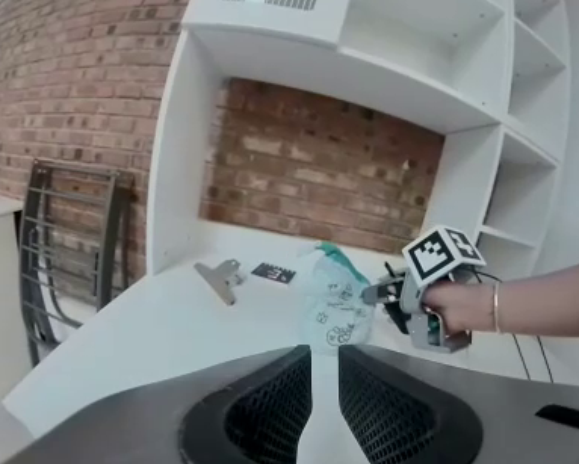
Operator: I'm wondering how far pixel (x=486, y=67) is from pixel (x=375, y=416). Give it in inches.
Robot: Looks like 30.0 in.
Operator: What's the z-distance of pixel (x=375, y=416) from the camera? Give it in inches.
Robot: Roughly 2.7 in from the viewpoint.
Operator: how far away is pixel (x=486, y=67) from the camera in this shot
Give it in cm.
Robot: Maybe 38.8 cm.
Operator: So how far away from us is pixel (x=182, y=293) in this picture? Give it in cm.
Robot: 43.5 cm, roughly.
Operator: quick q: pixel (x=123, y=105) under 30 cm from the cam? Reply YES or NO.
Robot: NO
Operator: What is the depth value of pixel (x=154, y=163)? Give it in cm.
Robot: 41.5 cm or so.
